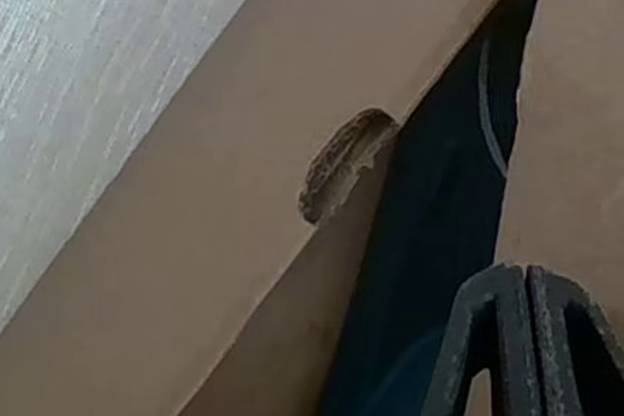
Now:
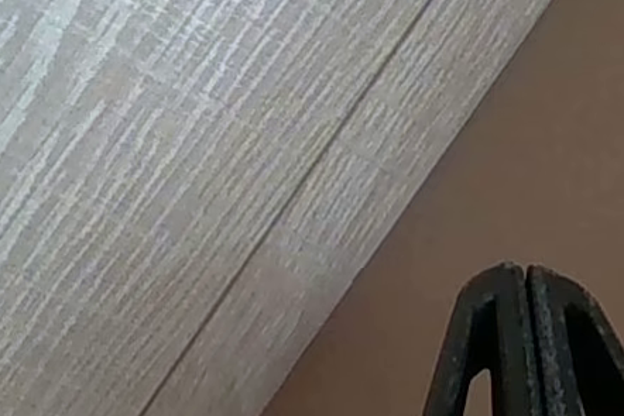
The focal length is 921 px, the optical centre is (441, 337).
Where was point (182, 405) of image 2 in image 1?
out of view
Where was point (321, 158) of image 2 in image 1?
out of view
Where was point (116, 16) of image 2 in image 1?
out of view
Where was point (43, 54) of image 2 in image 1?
out of view
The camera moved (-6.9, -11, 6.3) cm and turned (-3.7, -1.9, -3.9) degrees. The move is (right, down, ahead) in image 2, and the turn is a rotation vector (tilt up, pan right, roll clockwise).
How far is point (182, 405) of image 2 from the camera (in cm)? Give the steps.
Match in image 1: out of view, so can't triangulate
Estimated depth ≈ 21.4 cm
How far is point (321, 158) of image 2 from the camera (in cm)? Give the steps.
Match in image 1: out of view, so can't triangulate
Estimated depth ≈ 19.5 cm
